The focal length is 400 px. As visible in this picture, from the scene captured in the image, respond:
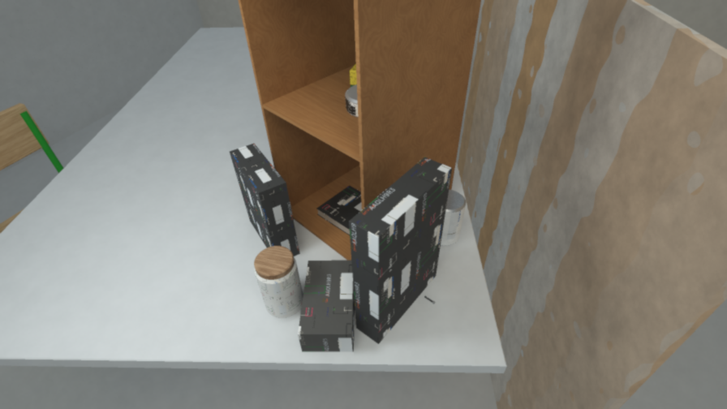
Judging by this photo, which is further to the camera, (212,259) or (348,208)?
(348,208)

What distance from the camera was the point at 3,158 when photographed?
5.235 feet

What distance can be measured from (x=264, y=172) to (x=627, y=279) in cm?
69.8

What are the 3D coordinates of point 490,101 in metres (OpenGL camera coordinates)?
(0.504, 0.408, -1.594)

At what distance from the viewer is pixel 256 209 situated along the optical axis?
828 millimetres

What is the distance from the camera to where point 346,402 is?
1536 mm

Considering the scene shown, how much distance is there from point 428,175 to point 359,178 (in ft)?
1.513

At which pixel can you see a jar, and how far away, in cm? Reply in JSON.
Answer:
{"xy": [278, 281], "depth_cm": 70.1}

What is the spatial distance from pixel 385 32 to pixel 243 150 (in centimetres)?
42.4

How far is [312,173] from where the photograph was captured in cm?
100.6

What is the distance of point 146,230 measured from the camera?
0.968 meters

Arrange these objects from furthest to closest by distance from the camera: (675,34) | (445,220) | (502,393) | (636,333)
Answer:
1. (502,393)
2. (445,220)
3. (636,333)
4. (675,34)

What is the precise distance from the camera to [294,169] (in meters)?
0.954

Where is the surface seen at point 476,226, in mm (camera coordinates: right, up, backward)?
(513, -97, -1820)

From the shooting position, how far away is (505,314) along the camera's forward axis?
141.1 cm

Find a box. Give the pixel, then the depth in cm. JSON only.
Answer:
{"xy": [397, 246], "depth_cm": 61.0}

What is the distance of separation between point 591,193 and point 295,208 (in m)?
0.667

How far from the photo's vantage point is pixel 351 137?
704mm

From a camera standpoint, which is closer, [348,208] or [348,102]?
[348,102]
